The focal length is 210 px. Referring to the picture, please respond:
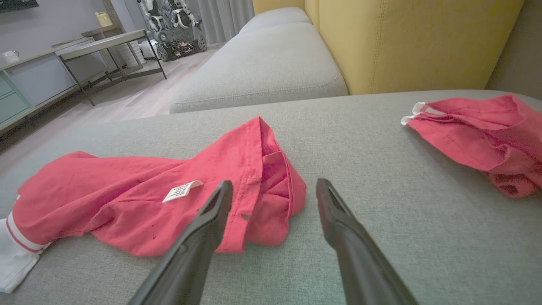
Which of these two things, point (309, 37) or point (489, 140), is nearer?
point (489, 140)

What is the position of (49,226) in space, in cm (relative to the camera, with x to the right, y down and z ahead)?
(-24.2, 6.3, 21.6)

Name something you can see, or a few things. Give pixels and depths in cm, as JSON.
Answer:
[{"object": "yellow backrest", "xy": [406, 42], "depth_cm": 43.8}]

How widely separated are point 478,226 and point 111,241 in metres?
0.34

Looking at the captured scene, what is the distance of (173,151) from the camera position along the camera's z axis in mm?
327

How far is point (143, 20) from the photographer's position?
127.26 inches

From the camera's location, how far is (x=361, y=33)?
1.629ft

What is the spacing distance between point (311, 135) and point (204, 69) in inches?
26.33

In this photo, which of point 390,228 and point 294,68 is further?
point 294,68

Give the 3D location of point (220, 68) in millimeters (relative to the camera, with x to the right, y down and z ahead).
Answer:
(-181, -358, 738)

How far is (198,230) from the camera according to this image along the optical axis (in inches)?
3.07

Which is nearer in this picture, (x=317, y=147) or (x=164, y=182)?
(x=164, y=182)

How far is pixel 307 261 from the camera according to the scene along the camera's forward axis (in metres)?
0.18

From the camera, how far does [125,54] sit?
2741 mm

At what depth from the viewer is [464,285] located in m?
0.15

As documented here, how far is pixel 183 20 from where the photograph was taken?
2886mm

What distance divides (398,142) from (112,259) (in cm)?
35.5

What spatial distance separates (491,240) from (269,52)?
813 mm
